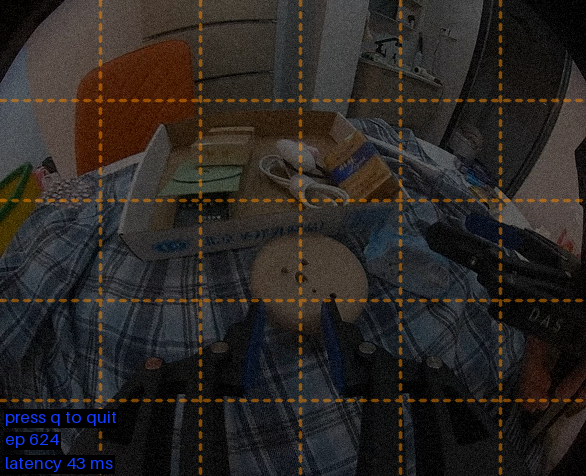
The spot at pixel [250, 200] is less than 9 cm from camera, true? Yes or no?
no
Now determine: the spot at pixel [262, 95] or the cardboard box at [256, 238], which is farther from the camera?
the spot at pixel [262, 95]
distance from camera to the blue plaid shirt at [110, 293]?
approximately 13.6 cm
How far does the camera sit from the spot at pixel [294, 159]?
approximately 20.0 cm
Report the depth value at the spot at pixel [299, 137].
approximately 28.6 cm
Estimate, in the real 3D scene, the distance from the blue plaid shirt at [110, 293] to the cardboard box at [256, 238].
approximately 13.4 cm
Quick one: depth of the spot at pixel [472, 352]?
approximately 13.2 cm
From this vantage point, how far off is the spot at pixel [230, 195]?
approximately 19.3 cm
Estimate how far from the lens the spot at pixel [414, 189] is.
approximately 24.7 cm
